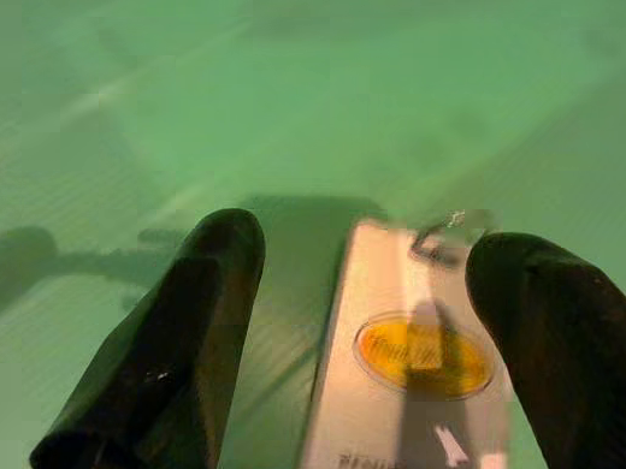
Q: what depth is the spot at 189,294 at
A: 6.9 centimeters.
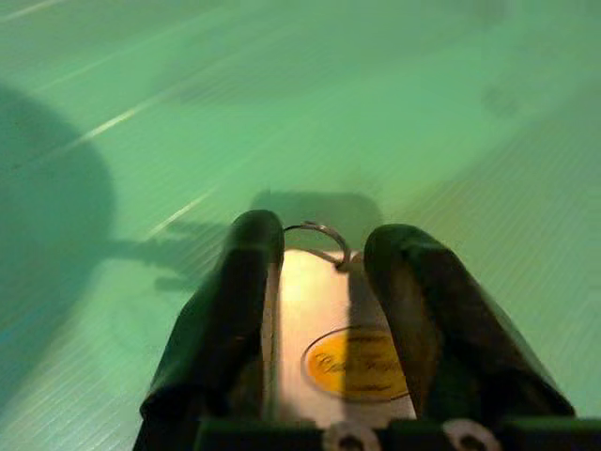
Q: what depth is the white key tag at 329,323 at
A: 10.9 centimeters.
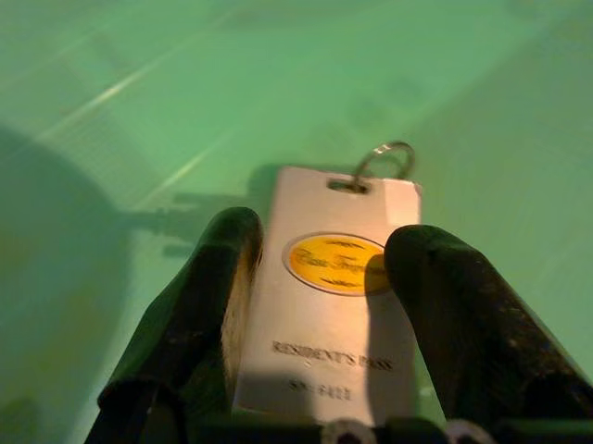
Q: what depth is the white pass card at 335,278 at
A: 10.2 centimeters.
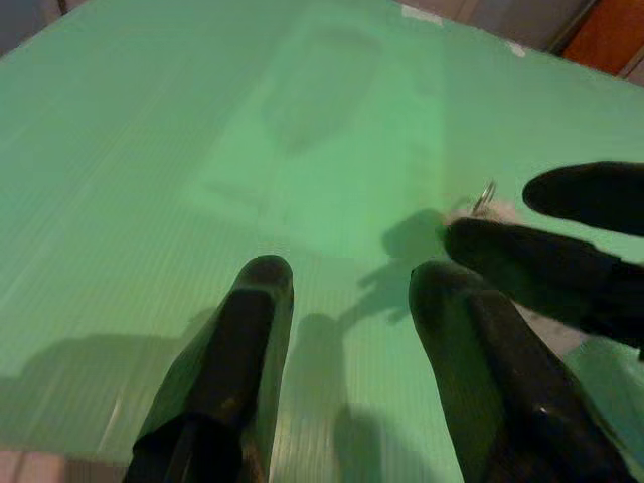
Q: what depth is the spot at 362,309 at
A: 17.4 centimeters.
